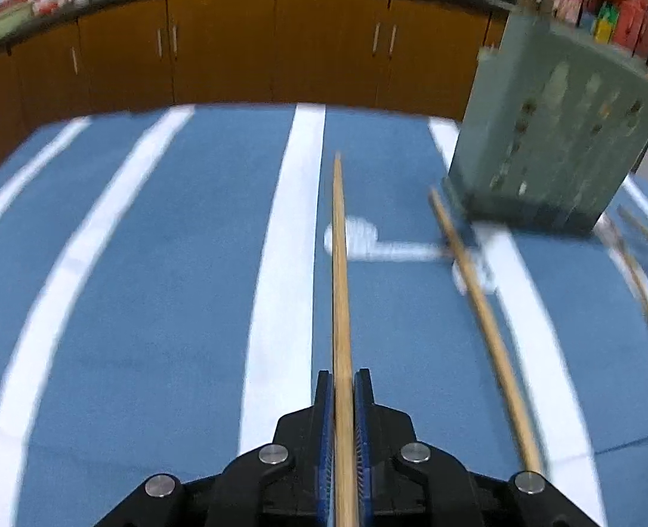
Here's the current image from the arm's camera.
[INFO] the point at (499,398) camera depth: 15 cm
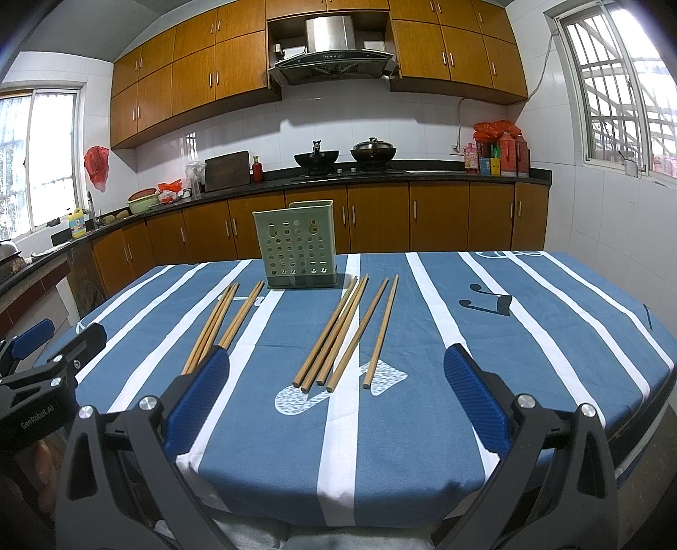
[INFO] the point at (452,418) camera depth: 19 cm
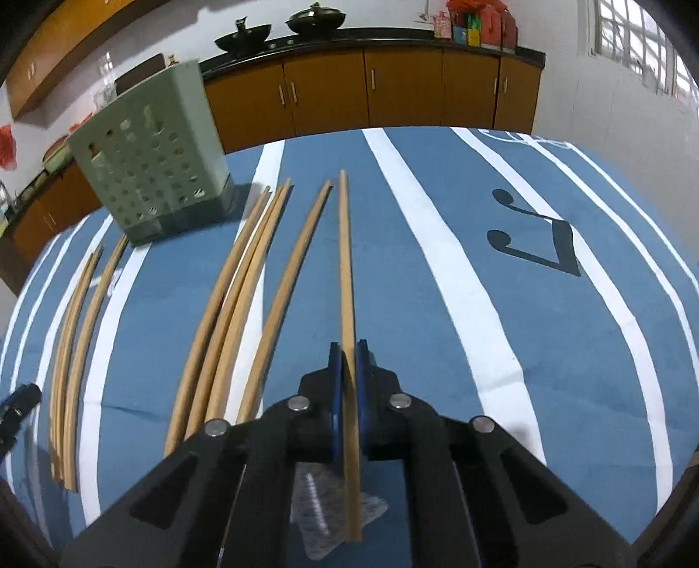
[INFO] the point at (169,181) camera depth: 17 cm
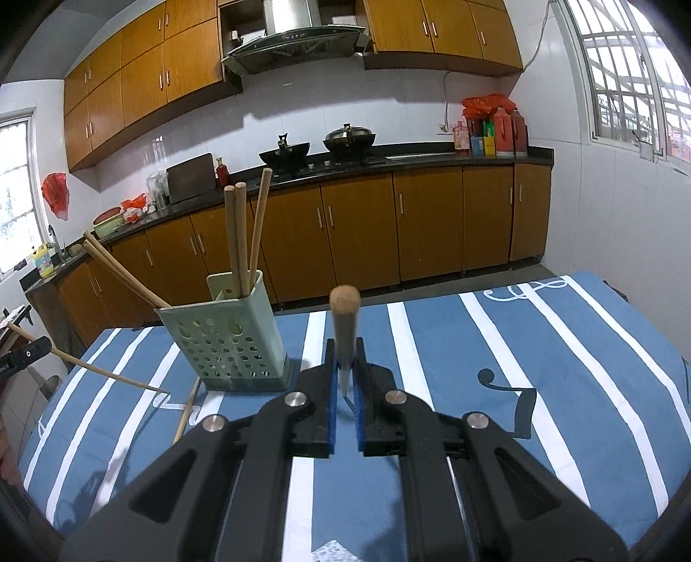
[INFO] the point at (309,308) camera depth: 161 cm
